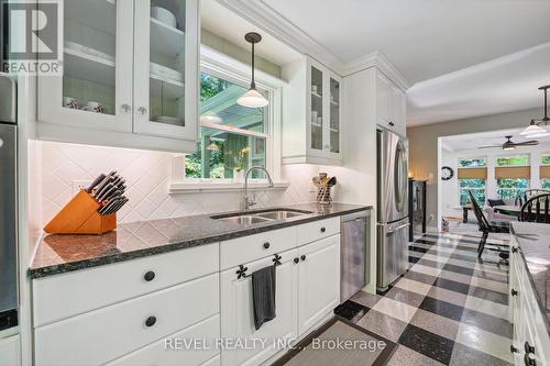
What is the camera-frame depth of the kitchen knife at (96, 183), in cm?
116.4
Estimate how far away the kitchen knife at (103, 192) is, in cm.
114.2
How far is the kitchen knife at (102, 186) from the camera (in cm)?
114.5
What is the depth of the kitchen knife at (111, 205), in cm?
116.0
